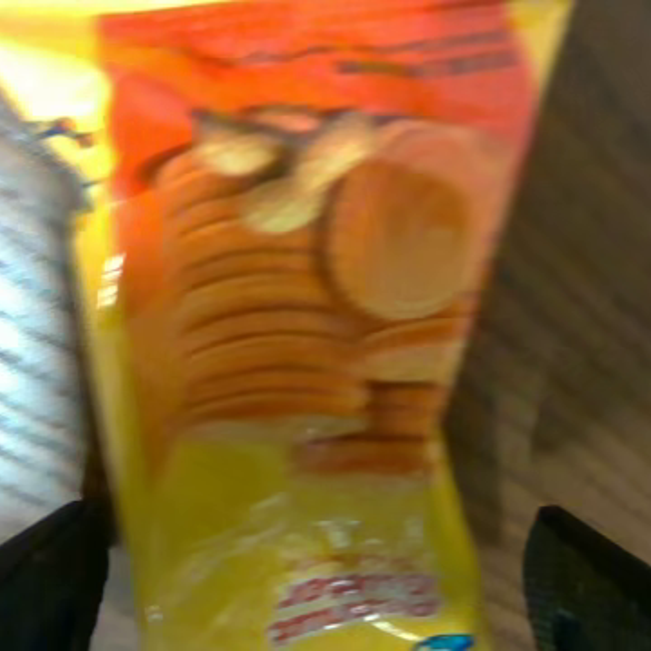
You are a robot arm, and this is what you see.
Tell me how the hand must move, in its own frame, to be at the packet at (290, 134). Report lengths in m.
0.001 meters left, 0.064 meters up, 0.010 meters back
